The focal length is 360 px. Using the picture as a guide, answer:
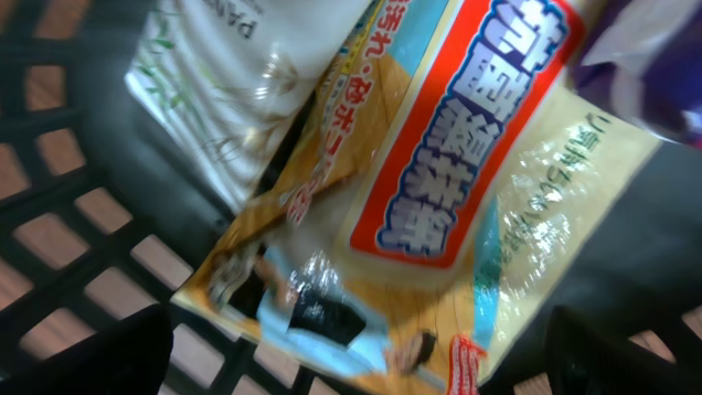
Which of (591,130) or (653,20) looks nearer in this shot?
(653,20)

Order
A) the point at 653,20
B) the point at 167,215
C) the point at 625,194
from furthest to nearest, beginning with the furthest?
the point at 167,215 → the point at 625,194 → the point at 653,20

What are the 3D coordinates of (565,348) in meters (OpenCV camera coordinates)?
(0.051, 0.036, 0.083)

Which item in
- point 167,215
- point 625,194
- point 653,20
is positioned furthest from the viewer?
point 167,215

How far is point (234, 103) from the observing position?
5.10 inches

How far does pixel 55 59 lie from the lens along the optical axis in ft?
0.416

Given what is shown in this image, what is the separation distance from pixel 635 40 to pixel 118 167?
18.9 cm

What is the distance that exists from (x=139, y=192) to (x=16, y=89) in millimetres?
57

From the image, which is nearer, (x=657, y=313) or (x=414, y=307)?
(x=414, y=307)

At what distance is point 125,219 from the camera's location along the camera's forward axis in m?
0.155

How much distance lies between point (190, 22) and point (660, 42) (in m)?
0.131

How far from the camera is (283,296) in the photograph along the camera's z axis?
0.119 metres

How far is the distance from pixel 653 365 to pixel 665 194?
10.8 centimetres

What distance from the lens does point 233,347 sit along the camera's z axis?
160mm

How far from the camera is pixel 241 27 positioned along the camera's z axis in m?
0.112

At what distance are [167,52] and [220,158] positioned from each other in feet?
0.136

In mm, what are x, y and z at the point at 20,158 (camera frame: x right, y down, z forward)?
(-118, -14, 127)

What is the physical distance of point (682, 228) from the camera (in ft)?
0.468

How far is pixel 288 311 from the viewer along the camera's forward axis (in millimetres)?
120

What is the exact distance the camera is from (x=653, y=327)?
0.474ft

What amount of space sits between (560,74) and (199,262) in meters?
0.165

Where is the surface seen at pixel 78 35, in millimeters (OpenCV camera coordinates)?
(-97, -58, 127)
